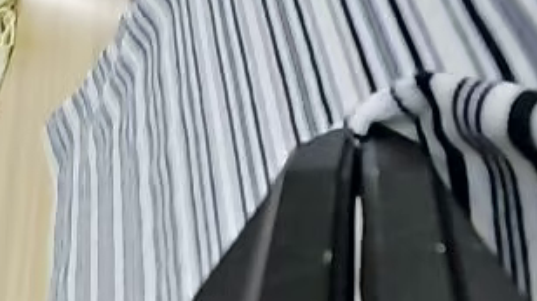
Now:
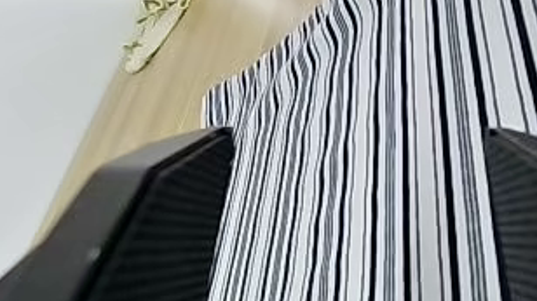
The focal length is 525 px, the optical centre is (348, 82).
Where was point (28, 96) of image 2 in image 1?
out of view
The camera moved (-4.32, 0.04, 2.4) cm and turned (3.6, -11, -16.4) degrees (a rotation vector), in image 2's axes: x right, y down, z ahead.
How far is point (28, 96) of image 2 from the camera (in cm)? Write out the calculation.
In image 1: out of view, so can't triangulate
Depth ≈ 75.5 cm
